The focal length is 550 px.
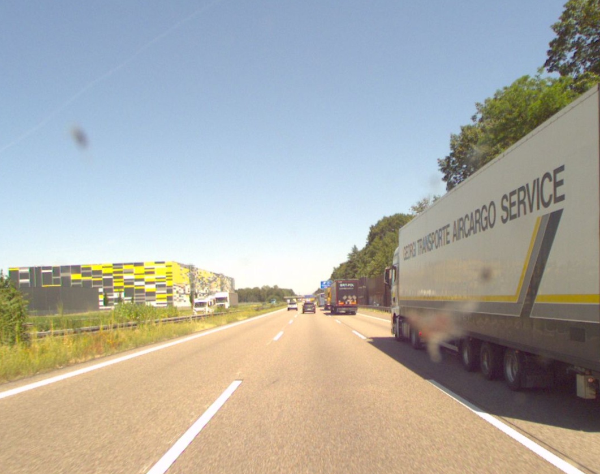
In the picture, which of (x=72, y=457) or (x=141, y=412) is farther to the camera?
(x=141, y=412)

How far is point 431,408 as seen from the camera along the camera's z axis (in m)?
7.39

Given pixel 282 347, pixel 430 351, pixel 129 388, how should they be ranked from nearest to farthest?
pixel 129 388 → pixel 430 351 → pixel 282 347

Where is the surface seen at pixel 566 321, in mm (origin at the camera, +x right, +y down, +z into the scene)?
(3423, 1092, 6938)

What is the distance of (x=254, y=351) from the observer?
1658 centimetres

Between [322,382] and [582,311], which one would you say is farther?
[322,382]

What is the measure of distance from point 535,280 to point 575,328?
55.1 inches

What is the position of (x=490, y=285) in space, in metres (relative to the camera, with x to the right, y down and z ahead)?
(3.44, 0.89, 9.81)

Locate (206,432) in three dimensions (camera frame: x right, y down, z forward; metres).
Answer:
(-1.06, 2.24, 6.10)

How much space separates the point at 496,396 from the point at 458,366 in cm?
378

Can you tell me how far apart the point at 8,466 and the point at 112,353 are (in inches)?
511

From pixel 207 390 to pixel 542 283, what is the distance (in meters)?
5.66

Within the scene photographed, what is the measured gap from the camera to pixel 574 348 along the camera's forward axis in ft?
22.1

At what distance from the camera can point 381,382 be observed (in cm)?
991

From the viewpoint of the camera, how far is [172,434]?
6.12 m

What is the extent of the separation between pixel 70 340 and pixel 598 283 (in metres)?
14.6

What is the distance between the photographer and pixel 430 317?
1473 cm

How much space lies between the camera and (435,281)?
557 inches

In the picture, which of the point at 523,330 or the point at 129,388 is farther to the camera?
the point at 129,388

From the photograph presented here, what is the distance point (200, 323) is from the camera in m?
34.9

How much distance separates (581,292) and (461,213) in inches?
210

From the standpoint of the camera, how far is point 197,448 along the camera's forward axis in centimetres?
552

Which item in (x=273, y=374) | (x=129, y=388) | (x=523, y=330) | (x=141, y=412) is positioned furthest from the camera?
(x=273, y=374)
